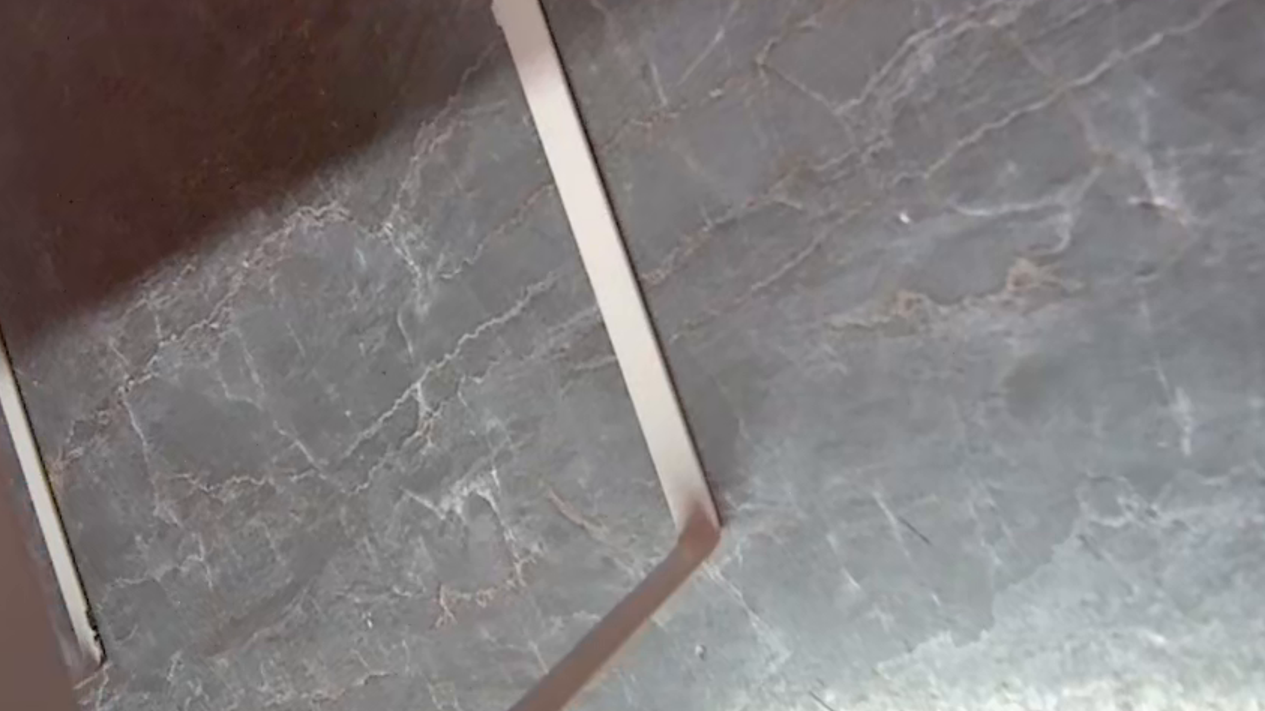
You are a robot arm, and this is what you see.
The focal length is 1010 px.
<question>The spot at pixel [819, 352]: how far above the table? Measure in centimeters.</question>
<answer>It's 0.0 centimeters up.</answer>
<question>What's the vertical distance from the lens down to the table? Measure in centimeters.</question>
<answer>The camera is at 21.3 centimeters.</answer>
